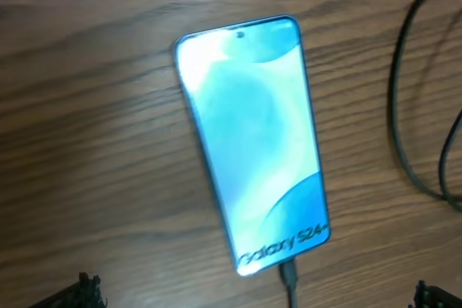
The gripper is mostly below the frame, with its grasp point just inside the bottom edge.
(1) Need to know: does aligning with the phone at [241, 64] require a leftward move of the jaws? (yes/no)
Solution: Yes.
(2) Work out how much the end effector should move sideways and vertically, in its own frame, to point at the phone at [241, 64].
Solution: 0.4 in left; 2.0 in up.
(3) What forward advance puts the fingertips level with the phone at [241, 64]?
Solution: 5.1 in.
